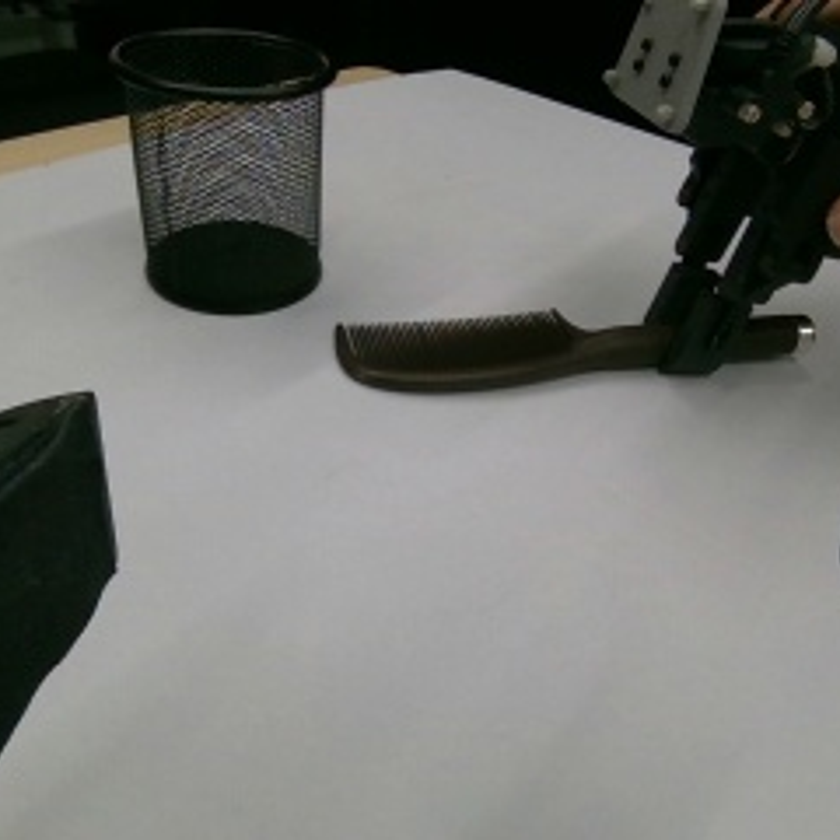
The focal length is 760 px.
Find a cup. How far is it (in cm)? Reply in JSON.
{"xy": [232, 110], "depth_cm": 28.4}
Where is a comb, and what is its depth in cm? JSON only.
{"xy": [498, 351], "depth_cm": 32.8}
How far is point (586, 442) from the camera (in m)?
0.301
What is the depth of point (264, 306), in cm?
34.5
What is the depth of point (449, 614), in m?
0.231
